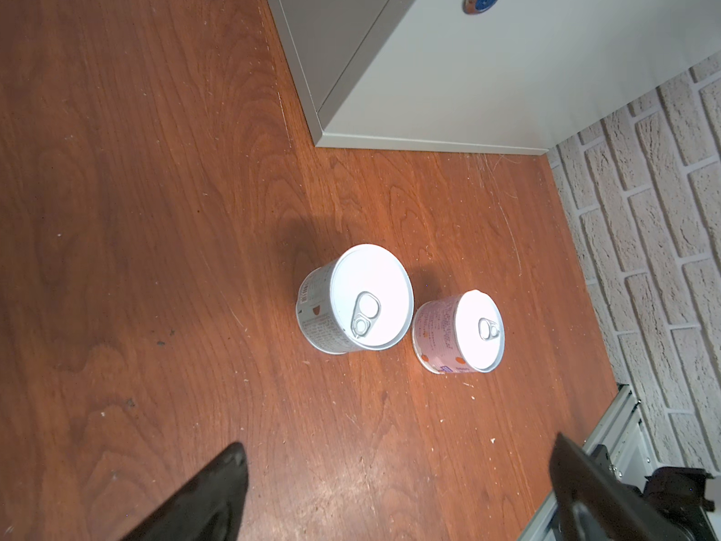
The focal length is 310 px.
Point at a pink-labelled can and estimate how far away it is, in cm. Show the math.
Location: (458, 338)
Edge pixels: (455, 296), (460, 372)
Span in pixels = sqrt((460 - 455)^2 + (372 - 296)^2) = 76 px
Actual span ≈ 6.9 cm
Depth = focal length * actual span / span in pixels = 310 * 6.9 / 76 = 28.1 cm
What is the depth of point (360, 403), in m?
0.273
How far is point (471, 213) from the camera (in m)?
0.444
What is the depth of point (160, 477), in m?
0.182
